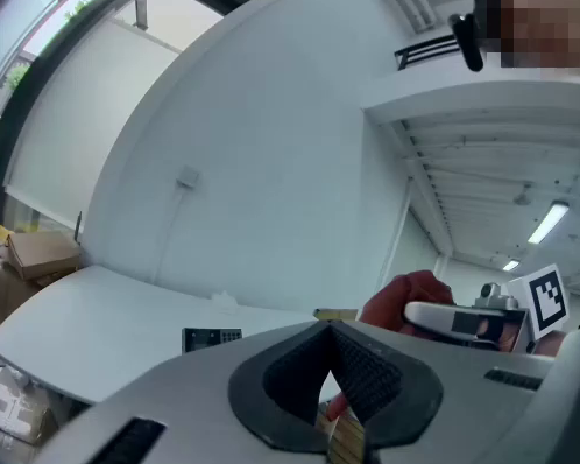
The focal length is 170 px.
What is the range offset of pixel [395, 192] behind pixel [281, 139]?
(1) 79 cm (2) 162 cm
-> (1)
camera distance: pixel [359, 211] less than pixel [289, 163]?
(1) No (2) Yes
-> (1)
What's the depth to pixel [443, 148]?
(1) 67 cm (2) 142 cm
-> (2)
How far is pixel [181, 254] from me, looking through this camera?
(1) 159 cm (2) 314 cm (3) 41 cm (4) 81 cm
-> (4)
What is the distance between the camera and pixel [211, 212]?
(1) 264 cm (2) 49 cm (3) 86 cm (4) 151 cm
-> (3)
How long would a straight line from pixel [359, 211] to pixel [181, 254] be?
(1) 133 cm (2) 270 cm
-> (1)
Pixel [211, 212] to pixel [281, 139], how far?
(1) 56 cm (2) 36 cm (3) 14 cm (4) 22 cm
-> (1)
